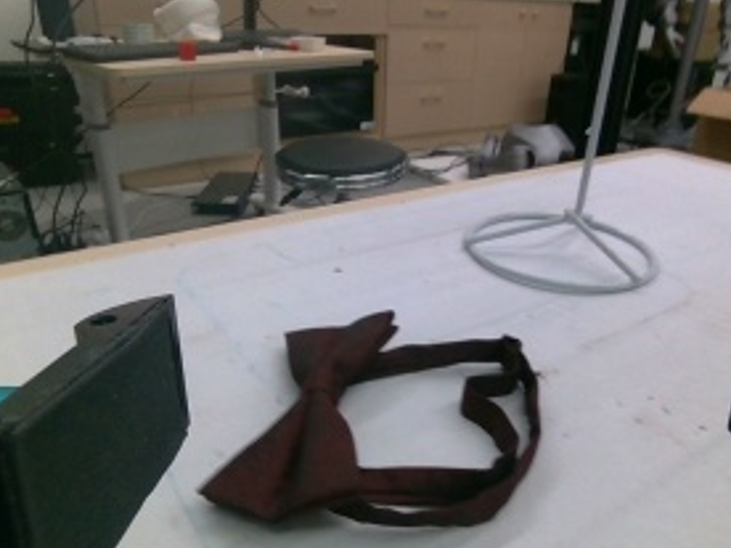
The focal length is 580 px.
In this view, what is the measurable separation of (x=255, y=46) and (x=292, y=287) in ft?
4.992

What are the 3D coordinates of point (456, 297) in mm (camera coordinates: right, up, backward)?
(56, -15, -349)

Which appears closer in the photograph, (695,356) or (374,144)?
(695,356)

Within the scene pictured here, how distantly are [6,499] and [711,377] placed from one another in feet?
1.003

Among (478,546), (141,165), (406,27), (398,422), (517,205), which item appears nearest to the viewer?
(478,546)

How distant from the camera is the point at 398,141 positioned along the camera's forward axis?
3.088 meters

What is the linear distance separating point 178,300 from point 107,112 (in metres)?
1.499

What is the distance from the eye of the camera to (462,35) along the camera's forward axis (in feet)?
9.948

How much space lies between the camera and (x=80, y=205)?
2.253 meters

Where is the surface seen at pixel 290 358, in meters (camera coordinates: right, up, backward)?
(-0.035, -0.040, -0.272)

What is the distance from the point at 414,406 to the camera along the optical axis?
0.256 metres

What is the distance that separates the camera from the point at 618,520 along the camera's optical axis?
0.199m

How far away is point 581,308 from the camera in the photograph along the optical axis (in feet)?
1.117

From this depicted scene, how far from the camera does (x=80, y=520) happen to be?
2.52 inches

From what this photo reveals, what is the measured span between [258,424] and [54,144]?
252.4 cm

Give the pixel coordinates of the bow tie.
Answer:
[369, 430]

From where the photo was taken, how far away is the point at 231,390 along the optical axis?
26.5 centimetres

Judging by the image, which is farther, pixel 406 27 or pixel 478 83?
pixel 478 83
